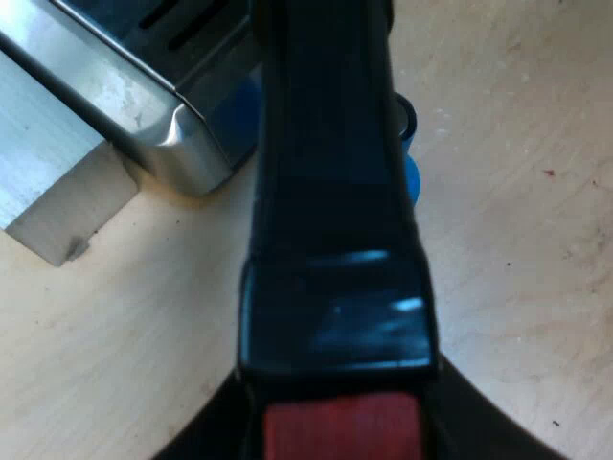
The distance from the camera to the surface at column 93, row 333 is 0.256 meters.
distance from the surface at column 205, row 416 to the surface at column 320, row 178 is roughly 0.039 meters
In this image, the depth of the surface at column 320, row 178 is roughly 0.087 meters.
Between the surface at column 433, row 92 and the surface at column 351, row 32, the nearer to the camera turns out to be the surface at column 351, row 32.
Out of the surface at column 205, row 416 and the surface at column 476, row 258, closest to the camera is the surface at column 205, row 416.
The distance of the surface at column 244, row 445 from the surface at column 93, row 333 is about 0.196 meters.
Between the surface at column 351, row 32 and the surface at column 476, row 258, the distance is 0.190 meters.
